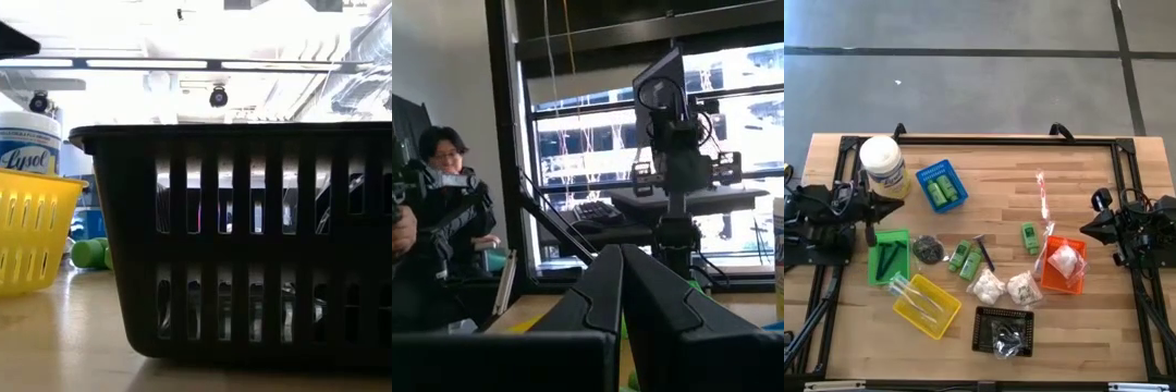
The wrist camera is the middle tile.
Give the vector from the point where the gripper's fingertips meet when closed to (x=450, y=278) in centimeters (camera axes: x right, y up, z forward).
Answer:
(-36.2, -19.1, 79.0)

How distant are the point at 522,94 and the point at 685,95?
281.6 cm

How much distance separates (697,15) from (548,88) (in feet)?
5.271

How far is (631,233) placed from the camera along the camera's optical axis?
3.665ft

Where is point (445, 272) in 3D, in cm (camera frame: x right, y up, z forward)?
(-36.4, -19.7, 90.3)

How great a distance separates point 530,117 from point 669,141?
3332mm

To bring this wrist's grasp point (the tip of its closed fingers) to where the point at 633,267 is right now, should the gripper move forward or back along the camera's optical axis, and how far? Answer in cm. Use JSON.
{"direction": "back", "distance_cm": 2.2}

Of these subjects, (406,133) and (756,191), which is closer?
(756,191)

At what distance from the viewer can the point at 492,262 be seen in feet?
5.859

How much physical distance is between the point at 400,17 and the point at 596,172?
2.254m

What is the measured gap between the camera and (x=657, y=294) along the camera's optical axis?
72mm

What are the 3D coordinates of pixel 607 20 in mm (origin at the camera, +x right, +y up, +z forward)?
(197, 1718, 3426)

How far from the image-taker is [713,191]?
1247 mm

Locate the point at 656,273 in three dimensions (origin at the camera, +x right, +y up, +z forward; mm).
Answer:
(16, -18, 82)

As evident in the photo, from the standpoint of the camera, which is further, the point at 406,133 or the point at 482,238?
the point at 406,133

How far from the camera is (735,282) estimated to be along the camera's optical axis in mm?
736

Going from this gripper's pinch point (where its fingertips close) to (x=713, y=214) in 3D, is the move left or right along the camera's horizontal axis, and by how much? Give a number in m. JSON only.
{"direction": "right", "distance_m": 0.404}

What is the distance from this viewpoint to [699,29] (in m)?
3.271

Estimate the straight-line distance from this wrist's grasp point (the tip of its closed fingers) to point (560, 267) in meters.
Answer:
0.838

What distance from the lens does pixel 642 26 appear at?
3362 mm

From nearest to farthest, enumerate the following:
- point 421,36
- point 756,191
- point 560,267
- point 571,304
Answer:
1. point 571,304
2. point 560,267
3. point 756,191
4. point 421,36

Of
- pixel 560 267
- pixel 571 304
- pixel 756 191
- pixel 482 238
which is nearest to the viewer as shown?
pixel 571 304

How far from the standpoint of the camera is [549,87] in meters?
3.704

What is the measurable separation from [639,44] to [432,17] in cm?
205.1

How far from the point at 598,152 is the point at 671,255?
295.1 centimetres

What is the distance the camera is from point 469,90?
3445 millimetres

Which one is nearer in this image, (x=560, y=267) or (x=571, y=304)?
(x=571, y=304)
